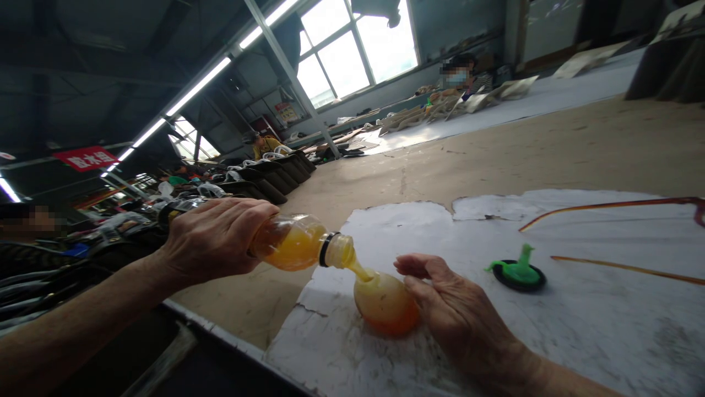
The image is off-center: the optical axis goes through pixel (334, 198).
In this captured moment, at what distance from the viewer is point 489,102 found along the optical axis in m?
0.909

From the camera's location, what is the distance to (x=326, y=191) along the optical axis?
2.189 feet

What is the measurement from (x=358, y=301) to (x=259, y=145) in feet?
8.243

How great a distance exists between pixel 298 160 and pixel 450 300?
0.858 meters

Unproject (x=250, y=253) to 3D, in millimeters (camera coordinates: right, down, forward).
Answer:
(-77, 67, 163)

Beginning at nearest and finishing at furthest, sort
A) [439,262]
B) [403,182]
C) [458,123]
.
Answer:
[439,262] < [403,182] < [458,123]

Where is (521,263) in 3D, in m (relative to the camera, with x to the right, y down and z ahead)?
(0.186, 0.085, 0.174)

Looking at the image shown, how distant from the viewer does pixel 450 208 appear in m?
0.342

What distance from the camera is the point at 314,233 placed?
0.519 ft

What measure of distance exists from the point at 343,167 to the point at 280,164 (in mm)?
286

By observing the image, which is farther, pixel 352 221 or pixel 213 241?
pixel 352 221

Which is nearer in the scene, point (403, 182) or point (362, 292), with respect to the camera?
point (362, 292)

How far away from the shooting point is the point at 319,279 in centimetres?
29.4

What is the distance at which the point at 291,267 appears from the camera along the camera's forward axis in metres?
0.164

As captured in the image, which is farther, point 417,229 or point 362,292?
point 417,229

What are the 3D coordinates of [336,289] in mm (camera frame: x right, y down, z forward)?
(5, 180, 264)

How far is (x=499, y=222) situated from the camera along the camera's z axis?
27.3 centimetres

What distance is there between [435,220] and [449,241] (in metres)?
0.064

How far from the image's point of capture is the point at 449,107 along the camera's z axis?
45.64 inches

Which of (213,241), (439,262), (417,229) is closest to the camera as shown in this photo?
(213,241)

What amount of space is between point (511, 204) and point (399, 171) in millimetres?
335

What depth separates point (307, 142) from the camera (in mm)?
4501

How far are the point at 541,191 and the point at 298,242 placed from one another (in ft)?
1.356
